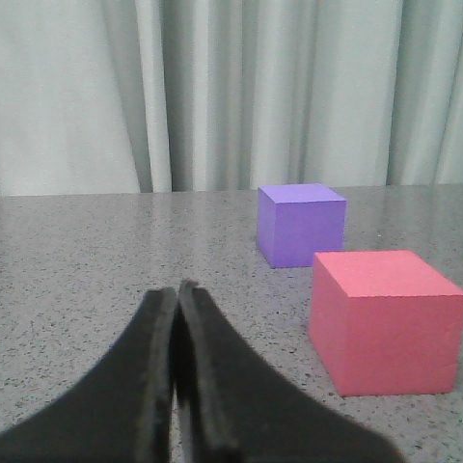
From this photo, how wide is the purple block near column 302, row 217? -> 7.6 cm.
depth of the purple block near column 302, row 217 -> 39.8 cm.
